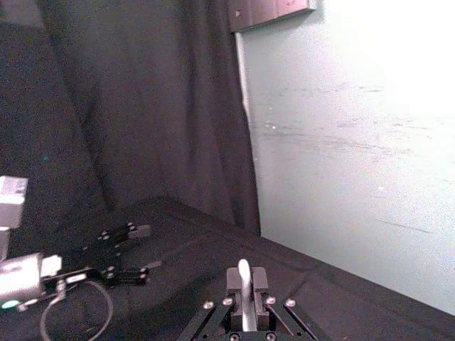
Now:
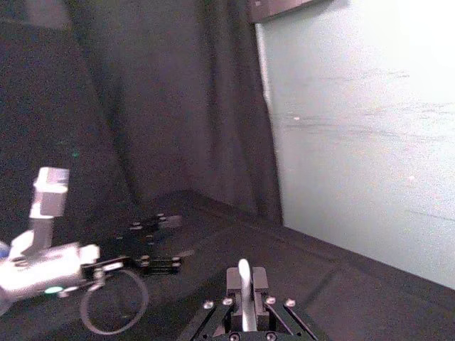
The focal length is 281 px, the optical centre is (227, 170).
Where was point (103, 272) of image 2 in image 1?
[65, 284]
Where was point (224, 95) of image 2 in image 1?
[202, 102]
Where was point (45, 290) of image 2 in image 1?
[2, 305]
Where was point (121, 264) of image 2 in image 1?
[85, 276]
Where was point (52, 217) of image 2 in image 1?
[8, 228]
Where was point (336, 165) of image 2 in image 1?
[311, 174]
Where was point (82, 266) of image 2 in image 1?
[42, 278]
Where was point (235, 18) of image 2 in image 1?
[215, 26]
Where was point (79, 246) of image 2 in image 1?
[40, 258]
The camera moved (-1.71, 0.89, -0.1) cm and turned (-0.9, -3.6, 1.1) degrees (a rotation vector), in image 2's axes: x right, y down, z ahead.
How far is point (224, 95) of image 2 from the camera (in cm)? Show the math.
Match in image 1: (202, 102)
Lens distortion: small
Corrected for the turn = (202, 102) rotated by (0.9, 3.6, -1.1) degrees = (218, 98)
Parallax in x = 218 - 224 = -6 px, too small to triangulate
Depth ≈ 88.8 cm
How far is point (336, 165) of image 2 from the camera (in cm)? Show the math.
Match in image 1: (311, 174)
Lens distortion: small
Corrected for the turn = (311, 174) rotated by (0.9, 3.6, -1.1) degrees = (331, 168)
Parallax in x = 331 - 336 = -5 px, too small to triangulate
Depth ≈ 80.9 cm
